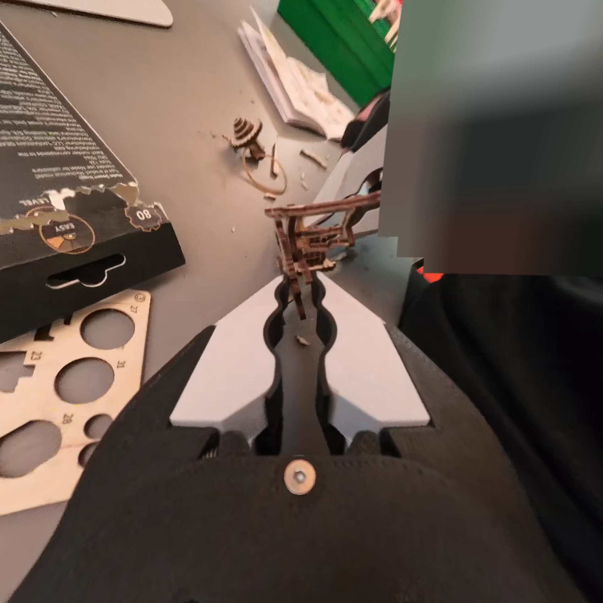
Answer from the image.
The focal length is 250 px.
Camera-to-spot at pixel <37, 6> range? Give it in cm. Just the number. 17.8
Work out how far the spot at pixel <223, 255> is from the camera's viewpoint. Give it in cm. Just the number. 18.6
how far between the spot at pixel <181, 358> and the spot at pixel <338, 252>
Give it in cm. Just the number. 21.7
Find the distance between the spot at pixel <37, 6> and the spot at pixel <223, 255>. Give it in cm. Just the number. 21.7
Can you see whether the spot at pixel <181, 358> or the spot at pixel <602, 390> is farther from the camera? spot at pixel <602, 390>
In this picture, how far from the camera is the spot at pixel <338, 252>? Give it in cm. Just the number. 27.0
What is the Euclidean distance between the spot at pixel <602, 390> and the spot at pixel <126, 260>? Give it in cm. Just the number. 25.2
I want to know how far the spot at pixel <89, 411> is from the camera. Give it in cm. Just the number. 10.8
